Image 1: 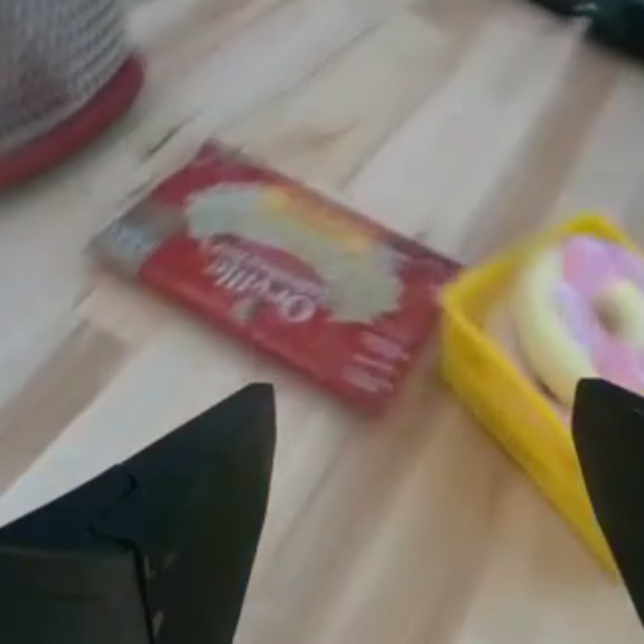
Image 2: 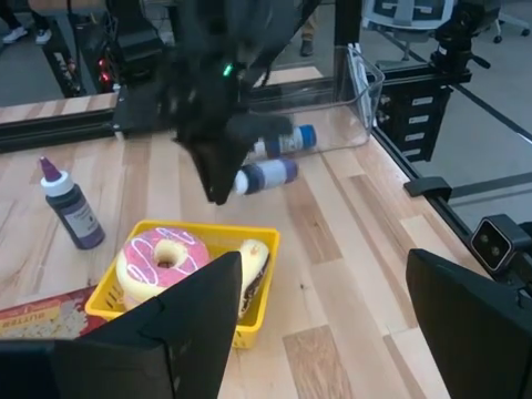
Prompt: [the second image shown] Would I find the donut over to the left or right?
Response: left

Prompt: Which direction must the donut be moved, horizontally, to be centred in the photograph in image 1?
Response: left

